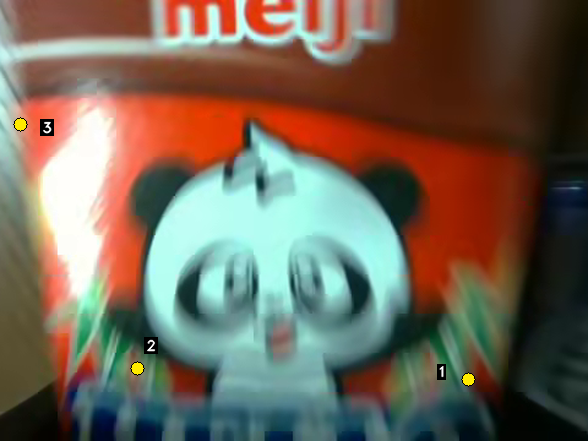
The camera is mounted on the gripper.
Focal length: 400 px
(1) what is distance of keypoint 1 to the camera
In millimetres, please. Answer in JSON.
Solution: {"result_mm": 62}
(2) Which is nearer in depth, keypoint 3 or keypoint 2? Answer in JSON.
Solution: {"result": "keypoint 2"}
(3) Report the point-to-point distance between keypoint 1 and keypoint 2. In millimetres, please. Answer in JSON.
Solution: {"result_mm": 50}
